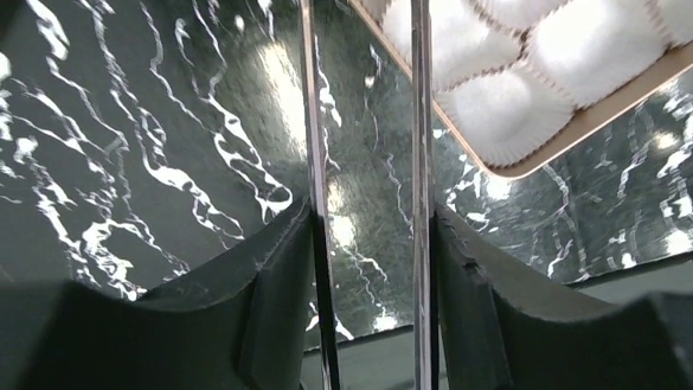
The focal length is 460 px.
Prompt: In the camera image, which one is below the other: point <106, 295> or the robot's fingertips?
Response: Point <106, 295>.

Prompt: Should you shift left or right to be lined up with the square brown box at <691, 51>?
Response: Right.

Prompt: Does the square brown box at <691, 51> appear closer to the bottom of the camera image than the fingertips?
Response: No.

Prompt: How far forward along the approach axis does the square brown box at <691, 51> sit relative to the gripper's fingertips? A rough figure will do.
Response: 13 centimeters.

